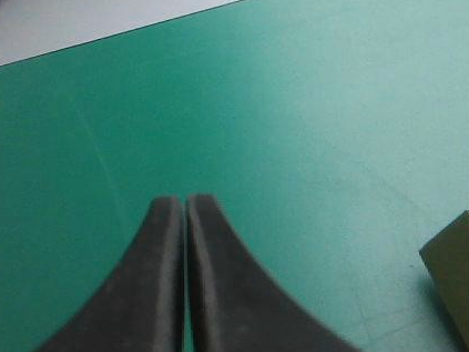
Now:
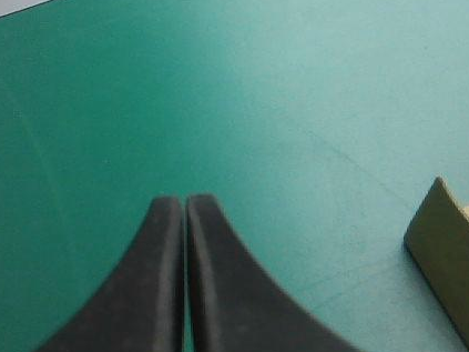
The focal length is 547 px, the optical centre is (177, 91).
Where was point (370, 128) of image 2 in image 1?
[429, 171]
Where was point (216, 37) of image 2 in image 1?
[278, 75]
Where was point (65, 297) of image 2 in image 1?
hidden
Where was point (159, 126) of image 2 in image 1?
[220, 155]
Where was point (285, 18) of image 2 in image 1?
[346, 60]
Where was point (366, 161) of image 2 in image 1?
[424, 203]
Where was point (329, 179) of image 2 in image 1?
[386, 218]
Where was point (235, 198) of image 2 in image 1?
[292, 229]
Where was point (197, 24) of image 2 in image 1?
[260, 62]
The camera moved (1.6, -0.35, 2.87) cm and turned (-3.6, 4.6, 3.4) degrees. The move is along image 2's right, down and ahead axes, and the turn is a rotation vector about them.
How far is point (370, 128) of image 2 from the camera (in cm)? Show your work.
Same point in image 1: (429, 171)
Lens distortion: small
With the camera's turn undone = (429, 171) rotated by (3.6, -4.6, -3.4) degrees = (379, 121)
Shift in x = 379 - 370 = 9 px, too small to triangulate
Estimated depth ≈ 39.3 cm
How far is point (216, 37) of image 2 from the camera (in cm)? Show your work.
Same point in image 1: (278, 75)
Lens distortion: small
With the camera's turn undone = (278, 75) rotated by (3.6, -4.6, -3.4) degrees = (231, 36)
Shift in x = 231 - 216 = 15 px
Pixels from centre = 231 - 177 = 54 px
Depth = (focal length * move right - pixels from centre * move ahead) / shift = (547 * 1.6 - 54 * 2.87) / 15 = (875.2 - 154.98) / 15 = 720.22 / 15 = 48.0 cm
